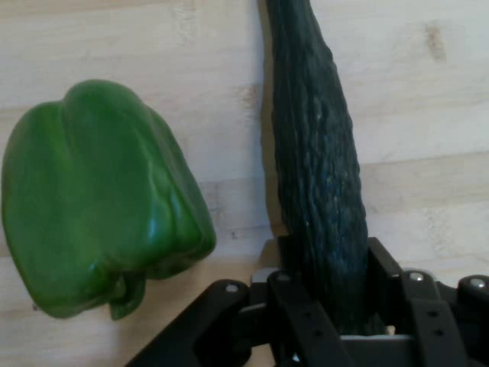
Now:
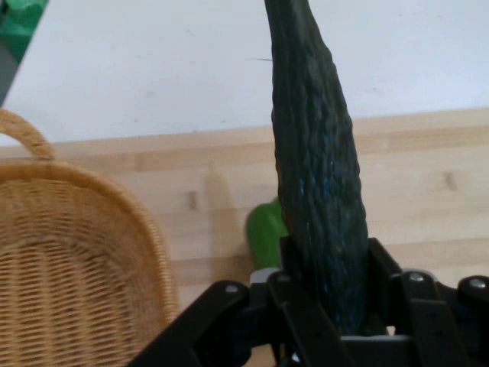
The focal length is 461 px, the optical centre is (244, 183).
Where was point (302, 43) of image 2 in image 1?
moved
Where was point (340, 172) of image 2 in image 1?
moved
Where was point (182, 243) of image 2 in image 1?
out of view
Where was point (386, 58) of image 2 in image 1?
out of view
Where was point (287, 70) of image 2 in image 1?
moved
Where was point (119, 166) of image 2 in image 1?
out of view
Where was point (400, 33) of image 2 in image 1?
out of view
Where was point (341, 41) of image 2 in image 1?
out of view
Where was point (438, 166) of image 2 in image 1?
[412, 16]
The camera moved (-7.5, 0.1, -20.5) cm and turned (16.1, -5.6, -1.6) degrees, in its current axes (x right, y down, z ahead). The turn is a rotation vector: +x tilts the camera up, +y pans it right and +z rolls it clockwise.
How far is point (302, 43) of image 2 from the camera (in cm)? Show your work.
Same point in image 1: it moved, so can't triangulate
Depth ~ 15.0 cm
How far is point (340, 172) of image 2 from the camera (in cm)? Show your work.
Same point in image 1: it moved, so can't triangulate
Depth ~ 15.2 cm
